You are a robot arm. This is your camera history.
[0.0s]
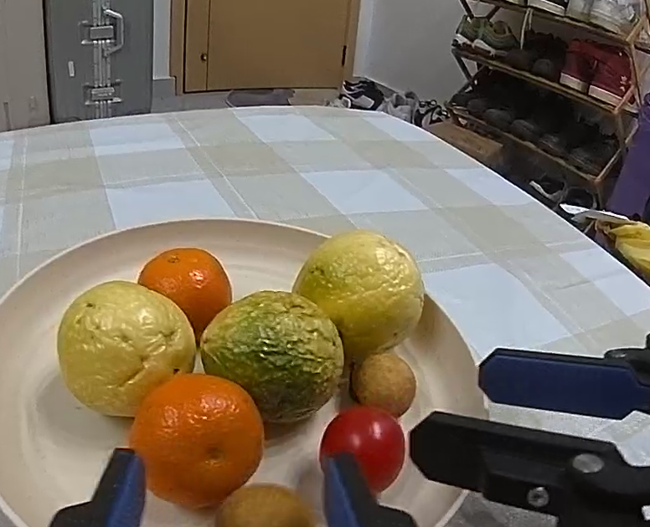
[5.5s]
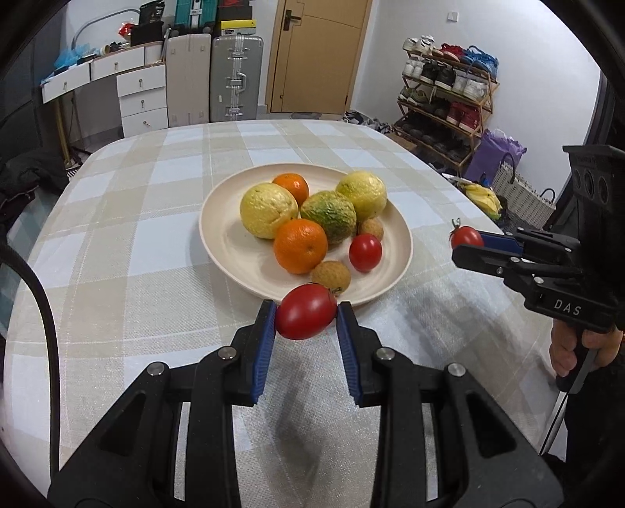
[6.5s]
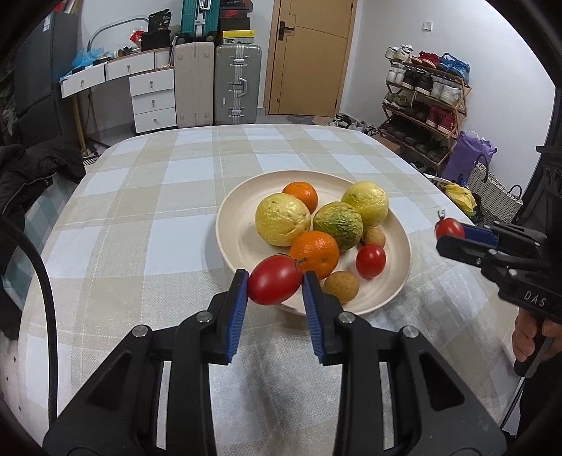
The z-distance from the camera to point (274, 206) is 18 cm.
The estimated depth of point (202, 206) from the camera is 24 cm.
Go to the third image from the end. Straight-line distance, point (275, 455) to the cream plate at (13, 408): 10 cm.
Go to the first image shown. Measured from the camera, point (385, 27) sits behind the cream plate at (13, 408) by 289 cm.
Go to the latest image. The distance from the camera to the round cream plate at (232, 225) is 21 cm.
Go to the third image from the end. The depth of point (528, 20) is 172 cm.
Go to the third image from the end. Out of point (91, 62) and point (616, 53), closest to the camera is point (616, 53).
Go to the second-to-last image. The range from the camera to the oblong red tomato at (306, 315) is 11 cm.
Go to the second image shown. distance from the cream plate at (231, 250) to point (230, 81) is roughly 189 cm
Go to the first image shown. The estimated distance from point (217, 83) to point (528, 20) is 181 cm.
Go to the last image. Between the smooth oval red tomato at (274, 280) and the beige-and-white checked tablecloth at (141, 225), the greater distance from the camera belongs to the beige-and-white checked tablecloth.
